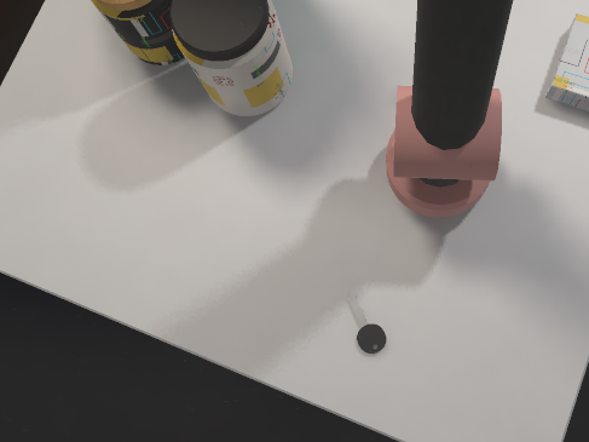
The direct distance between the spot at pixel (241, 69) and the key at (367, 329) works out to 0.24 metres.
From where the picture was taken, the key at (367, 329) is about 0.61 metres away.
Along the camera's viewing axis, the spot at pixel (365, 440) is 1.43 metres out.
The spot at pixel (400, 189) is at a depth of 0.61 metres.
The spot at pixel (538, 47) appears at a camera distance of 0.65 metres.
When the spot at pixel (241, 69) and the spot at pixel (172, 56) are compared by distance to the camera, the closer is the spot at pixel (241, 69).
